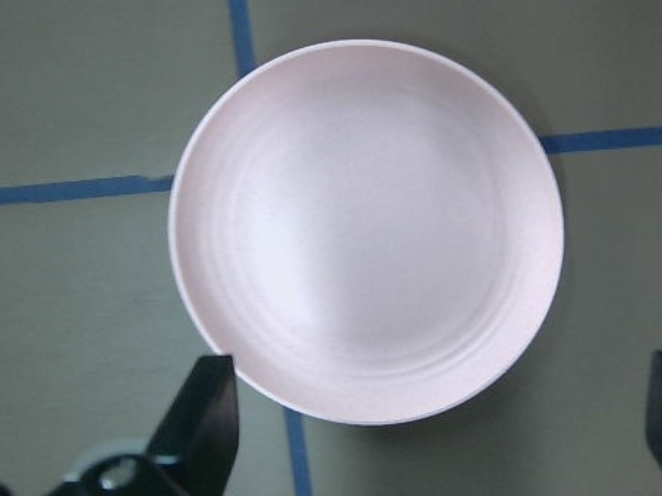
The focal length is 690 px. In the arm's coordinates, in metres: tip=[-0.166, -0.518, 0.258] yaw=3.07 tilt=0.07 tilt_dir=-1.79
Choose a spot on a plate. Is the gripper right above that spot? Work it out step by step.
Plate: pixel (365, 220)
Spot straight below the gripper: (417, 230)
Offset right in the image ≈ -0.029 m
Offset up in the image ≈ 0.006 m
Image right, in the arm's axes = (cos(yaw), sin(yaw)) = (cos(3.07), sin(3.07)) = (-0.997, 0.072)
Image up, in the arm's axes = (-sin(yaw), cos(yaw)) = (-0.072, -0.997)
Move = offset right × image right + offset up × image up = -0.029 × (-0.997, 0.072) + 0.006 × (-0.072, -0.997) = (0.028, -0.008) m
New position = tip + move = (-0.166, -0.518) + (0.028, -0.008) = (-0.138, -0.526) m
Length of the move = √(0.028² + (-0.008)²) = 0.029 m
Lined up (within 0.02 m)? 0.029 ≥ 0.02, so no
